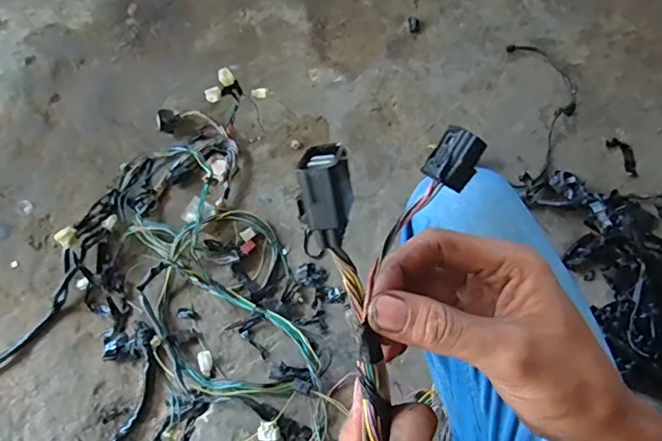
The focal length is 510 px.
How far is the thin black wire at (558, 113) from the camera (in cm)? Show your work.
Endpoints: (518, 43), (546, 179)
True span: about 23.4 cm
Apparent span = sqrt((546 - 518)^2 + (179 - 43)^2) = 139 px
Depth = focal length * true span / apparent span = 510 * 23.4 / 139 = 85.9 cm
